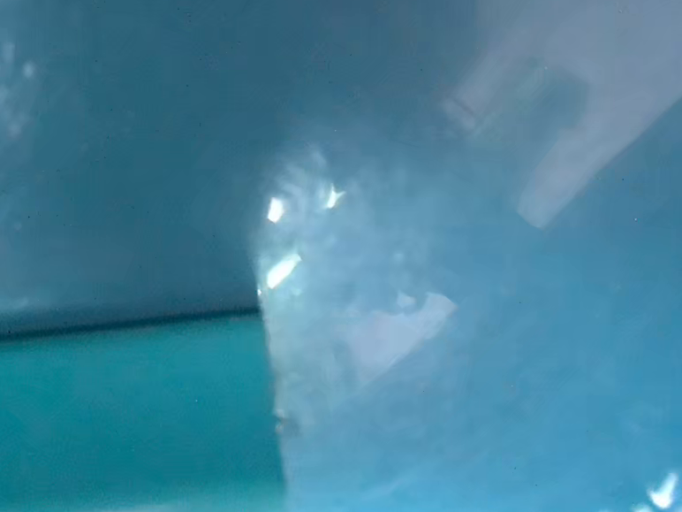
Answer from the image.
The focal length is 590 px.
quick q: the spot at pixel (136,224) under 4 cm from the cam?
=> no
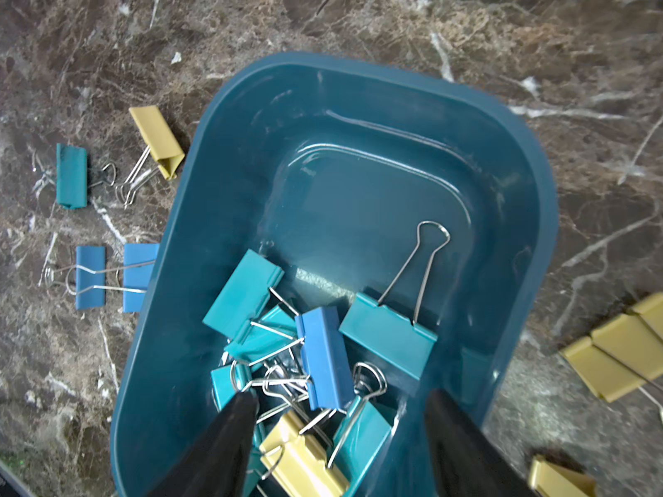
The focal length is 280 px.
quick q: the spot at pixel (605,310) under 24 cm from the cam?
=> yes
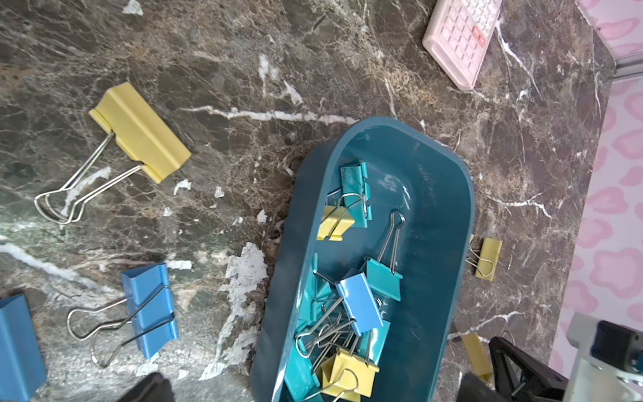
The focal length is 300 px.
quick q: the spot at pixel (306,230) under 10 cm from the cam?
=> no
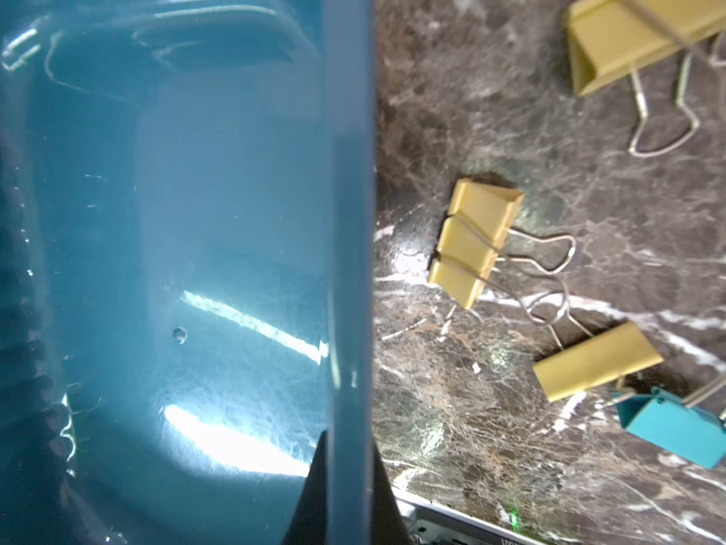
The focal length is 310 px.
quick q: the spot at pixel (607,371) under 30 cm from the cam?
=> yes
